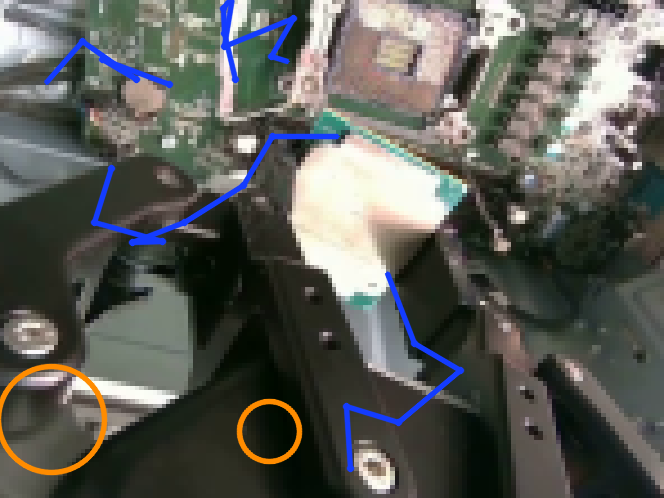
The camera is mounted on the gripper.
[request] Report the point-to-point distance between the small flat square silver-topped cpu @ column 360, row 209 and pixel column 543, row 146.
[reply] 6 inches
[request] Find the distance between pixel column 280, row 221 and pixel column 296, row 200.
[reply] 1 inch
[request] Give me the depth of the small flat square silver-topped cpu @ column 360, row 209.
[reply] 6 inches
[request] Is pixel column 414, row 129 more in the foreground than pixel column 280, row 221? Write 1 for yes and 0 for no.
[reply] 0
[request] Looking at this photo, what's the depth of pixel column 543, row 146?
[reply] 10 inches
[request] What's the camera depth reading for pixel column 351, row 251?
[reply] 6 inches
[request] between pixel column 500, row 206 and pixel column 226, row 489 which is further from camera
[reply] pixel column 500, row 206
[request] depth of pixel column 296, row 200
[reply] 6 inches
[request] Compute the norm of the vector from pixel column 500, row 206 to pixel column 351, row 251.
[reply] 6 inches
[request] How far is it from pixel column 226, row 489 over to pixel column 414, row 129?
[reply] 9 inches
